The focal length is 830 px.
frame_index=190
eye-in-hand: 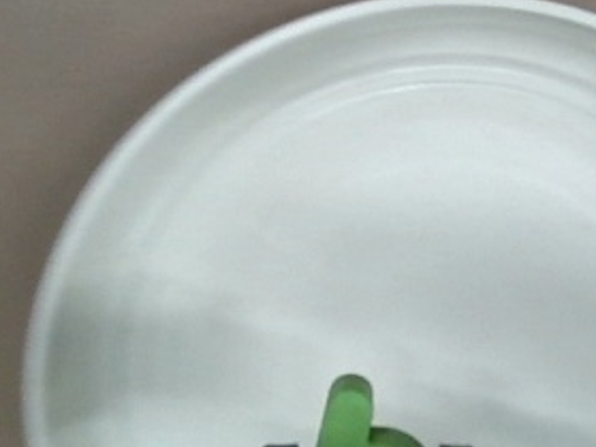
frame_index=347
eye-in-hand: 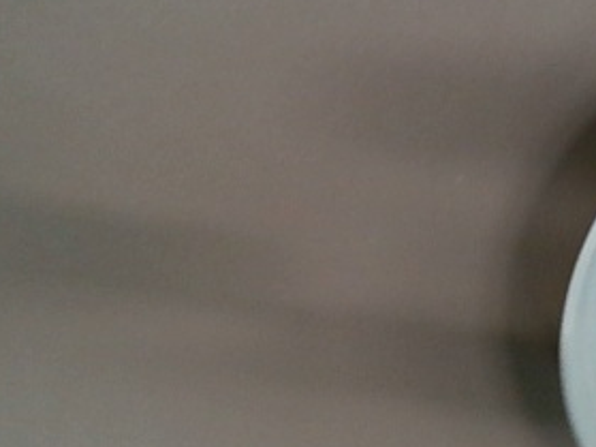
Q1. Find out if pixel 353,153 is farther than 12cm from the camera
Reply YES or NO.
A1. YES.

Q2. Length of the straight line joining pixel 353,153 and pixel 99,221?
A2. ~8.8cm.

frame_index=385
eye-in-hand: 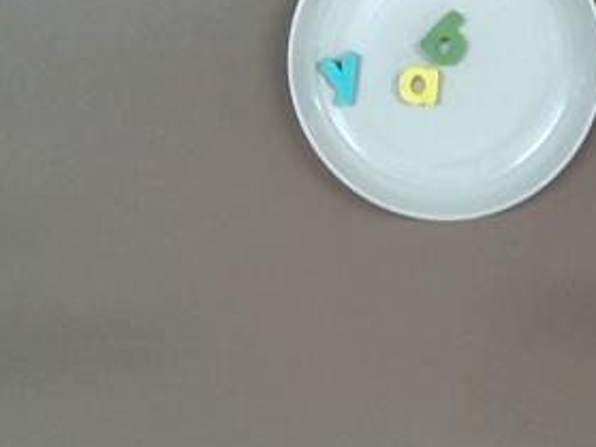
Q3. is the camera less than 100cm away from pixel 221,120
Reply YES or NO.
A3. YES.

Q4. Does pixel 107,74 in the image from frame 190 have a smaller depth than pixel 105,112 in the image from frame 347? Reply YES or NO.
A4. YES.

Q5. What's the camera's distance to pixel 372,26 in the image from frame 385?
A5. ~52.6cm.

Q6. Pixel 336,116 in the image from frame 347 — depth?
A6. ~26.2cm.

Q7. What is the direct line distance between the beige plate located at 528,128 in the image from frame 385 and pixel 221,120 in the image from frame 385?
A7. ~20.5cm.

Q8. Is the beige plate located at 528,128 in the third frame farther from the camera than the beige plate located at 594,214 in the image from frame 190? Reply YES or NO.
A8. YES.

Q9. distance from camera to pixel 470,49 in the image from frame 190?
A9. ~18.7cm.

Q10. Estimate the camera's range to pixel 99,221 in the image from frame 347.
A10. ~28.7cm.

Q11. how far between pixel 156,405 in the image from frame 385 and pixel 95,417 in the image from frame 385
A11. ~4.9cm.

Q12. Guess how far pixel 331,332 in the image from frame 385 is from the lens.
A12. ~59.6cm.

